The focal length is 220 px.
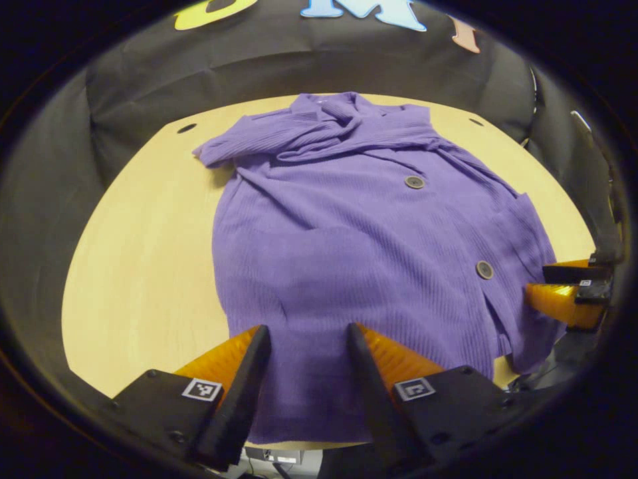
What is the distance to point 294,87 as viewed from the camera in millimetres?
493

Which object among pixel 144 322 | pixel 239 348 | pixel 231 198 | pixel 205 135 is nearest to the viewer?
pixel 239 348

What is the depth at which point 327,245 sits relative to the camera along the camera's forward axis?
18.0 centimetres

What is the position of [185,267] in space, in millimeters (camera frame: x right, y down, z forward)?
(-137, 31, 185)

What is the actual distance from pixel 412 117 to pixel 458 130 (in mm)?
211

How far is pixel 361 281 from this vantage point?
6.24 inches

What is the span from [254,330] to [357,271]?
9.2 cm

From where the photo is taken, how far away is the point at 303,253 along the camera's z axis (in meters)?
0.180

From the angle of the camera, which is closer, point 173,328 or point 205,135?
point 173,328

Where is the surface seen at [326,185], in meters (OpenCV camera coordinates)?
(0.009, -0.069, 0.233)

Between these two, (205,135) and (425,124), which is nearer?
(425,124)

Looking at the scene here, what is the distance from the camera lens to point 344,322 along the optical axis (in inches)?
5.74

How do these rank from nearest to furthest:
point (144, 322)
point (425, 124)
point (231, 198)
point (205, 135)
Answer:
1. point (144, 322)
2. point (231, 198)
3. point (425, 124)
4. point (205, 135)

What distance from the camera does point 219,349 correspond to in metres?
0.100

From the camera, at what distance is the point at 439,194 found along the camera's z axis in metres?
0.224

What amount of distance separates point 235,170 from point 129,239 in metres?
0.191

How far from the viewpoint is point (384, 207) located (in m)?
0.213

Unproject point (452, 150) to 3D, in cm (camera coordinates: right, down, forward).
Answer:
(21.3, -16.3, 26.3)

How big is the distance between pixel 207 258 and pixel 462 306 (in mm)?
243

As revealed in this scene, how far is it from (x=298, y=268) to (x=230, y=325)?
0.255 ft

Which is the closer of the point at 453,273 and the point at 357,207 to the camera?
the point at 453,273

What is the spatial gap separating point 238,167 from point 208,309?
0.196 m

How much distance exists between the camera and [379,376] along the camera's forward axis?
7.9 centimetres
